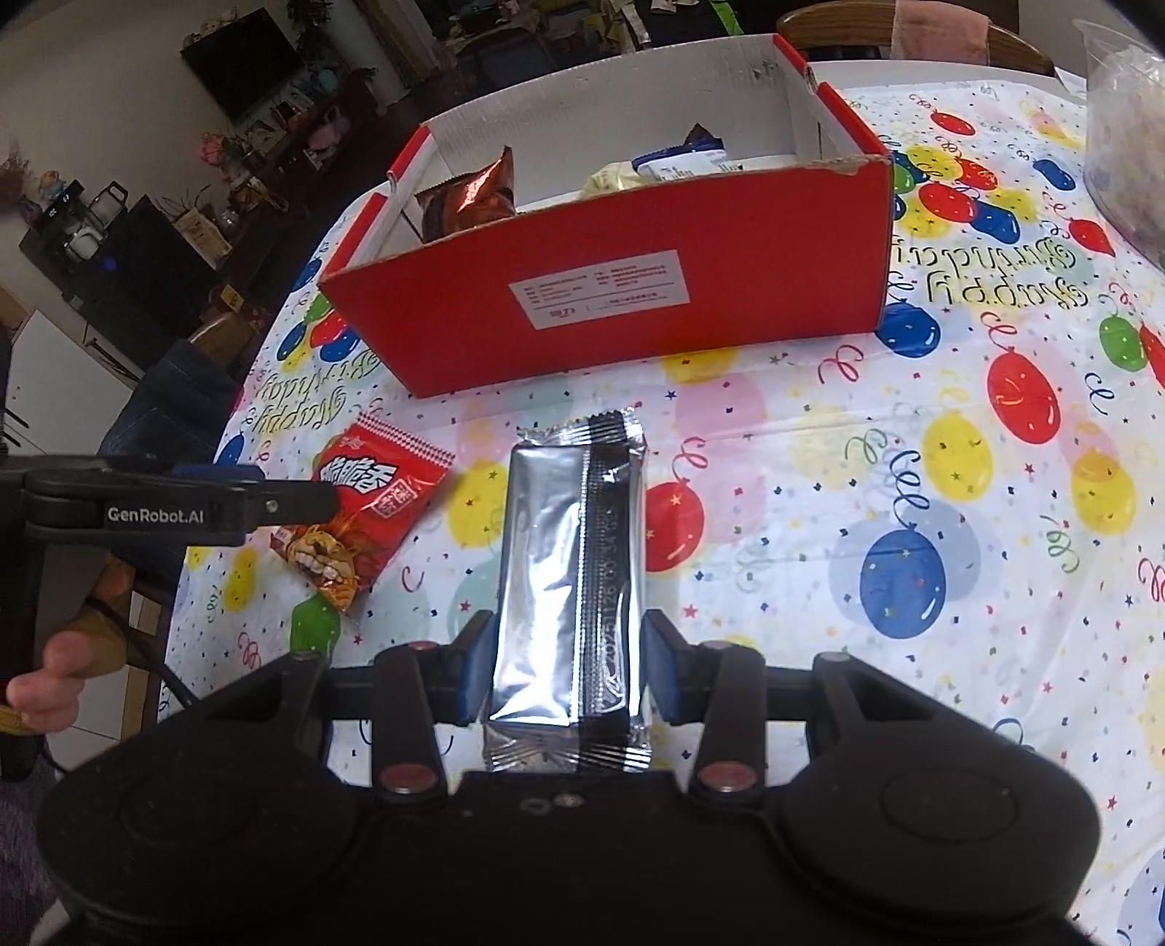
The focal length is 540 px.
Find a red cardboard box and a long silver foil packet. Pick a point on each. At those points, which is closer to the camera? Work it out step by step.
Red cardboard box: pixel (770, 251), depth ≈ 20.9 cm
Long silver foil packet: pixel (568, 704), depth ≈ 13.0 cm
Depths: 13.0 < 20.9
Closer: long silver foil packet
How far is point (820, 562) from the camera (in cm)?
20.7
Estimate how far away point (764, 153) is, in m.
0.343
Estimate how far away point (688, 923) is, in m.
0.037
